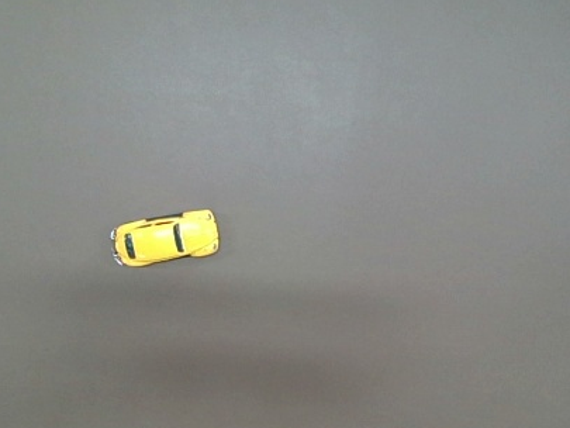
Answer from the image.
**Question:** Could you check if the spot at (389, 183) is closer to the camera than 1200 mm? Write 1 for yes and 0 for no.
**Answer:** 1

**Question:** How far off is the spot at (45, 62) from whoever took this picture? Reply in plain English.
**Answer:** The camera is 544 mm from the spot at (45, 62).

**Question:** is the camera less than 800 mm away from the spot at (339, 76)
Write 1 for yes and 0 for no.
**Answer:** 1

